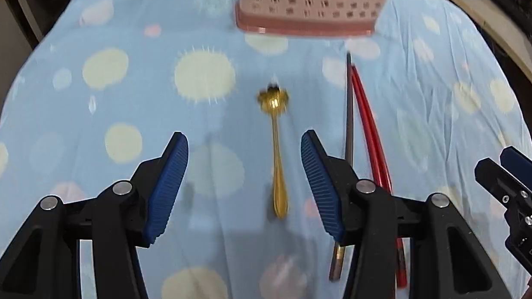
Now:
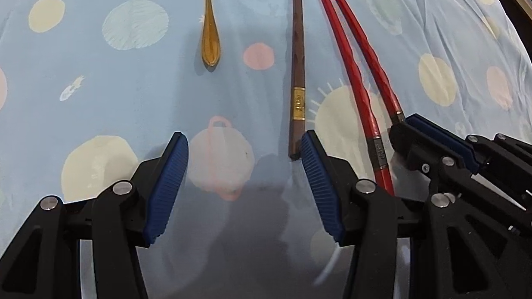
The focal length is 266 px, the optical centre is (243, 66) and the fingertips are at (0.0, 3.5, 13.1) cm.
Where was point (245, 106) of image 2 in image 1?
[303, 246]
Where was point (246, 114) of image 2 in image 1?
[303, 253]
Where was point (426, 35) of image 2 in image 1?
[446, 168]
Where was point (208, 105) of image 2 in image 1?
[277, 246]
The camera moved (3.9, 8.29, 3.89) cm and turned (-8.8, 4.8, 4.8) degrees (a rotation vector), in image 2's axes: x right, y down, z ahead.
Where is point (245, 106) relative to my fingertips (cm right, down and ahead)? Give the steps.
In image 1: (303, 246)
Lens distortion: too large to triangulate
Estimated depth ≈ 14.4 cm
Right of the camera = (x − centre x) × depth / focal length = (245 − 243) × 14.4 / 266 = 0.1 cm
Down from the camera = (y − centre y) × depth / focal length = (106 − 66) × 14.4 / 266 = 2.2 cm
From the fingertips = (right, down, depth) − fingertips = (0.1, 2.2, 14.4) − (0.0, 3.5, 13.1) = (0.1, -1.3, 1.3) cm
Between the fingers? no
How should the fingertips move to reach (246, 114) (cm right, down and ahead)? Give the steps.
In image 1: (303, 253)
Lens distortion: too large to triangulate
Estimated depth ≈ 14.1 cm
Right of the camera = (x − centre x) × depth / focal length = (246 − 243) × 14.1 / 266 = 0.2 cm
Down from the camera = (y − centre y) × depth / focal length = (114 − 66) × 14.1 / 266 = 2.5 cm
From the fingertips = (right, down, depth) − fingertips = (0.2, 2.5, 14.1) − (0.0, 3.5, 13.1) = (0.2, -1.0, 1.0) cm
Between the fingers? maybe
